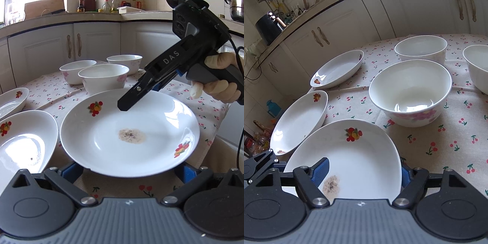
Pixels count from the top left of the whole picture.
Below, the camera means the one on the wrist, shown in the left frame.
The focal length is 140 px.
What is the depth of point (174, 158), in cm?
13.8
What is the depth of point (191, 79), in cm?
18.0
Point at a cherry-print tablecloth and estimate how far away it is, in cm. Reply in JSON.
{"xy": [55, 92], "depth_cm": 33.5}
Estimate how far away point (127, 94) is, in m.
0.164
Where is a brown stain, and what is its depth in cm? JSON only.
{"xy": [131, 131], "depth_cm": 19.5}
